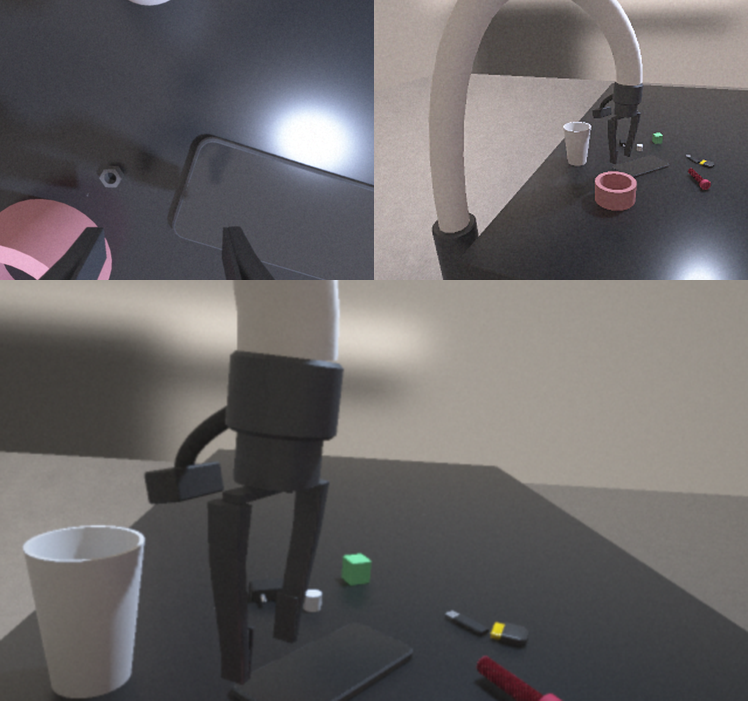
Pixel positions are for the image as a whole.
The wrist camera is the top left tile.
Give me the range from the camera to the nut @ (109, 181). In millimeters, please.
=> ~160 mm
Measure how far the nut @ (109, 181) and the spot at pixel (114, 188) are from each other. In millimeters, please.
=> ~8 mm
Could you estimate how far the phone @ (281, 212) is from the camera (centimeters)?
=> ~15.6 cm
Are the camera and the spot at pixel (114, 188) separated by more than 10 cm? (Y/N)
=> Y
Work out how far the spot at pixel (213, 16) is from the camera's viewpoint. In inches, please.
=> ~5.4 in
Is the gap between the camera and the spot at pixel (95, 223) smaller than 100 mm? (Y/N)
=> N
